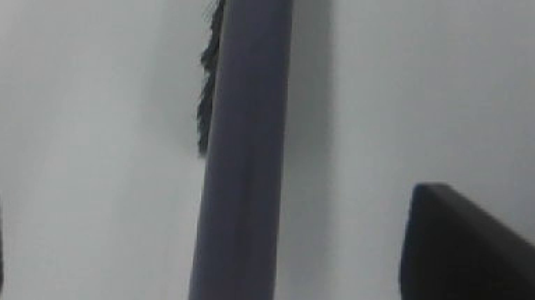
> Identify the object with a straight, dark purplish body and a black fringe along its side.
It looks like a brush with black bristles.
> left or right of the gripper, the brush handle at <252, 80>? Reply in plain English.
Should be right.
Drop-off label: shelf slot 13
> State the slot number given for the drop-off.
The drop-off is shelf slot 13.
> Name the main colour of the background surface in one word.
White
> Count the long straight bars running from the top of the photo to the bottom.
Just one
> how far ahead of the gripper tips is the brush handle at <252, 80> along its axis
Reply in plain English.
I'd say 15 centimetres.
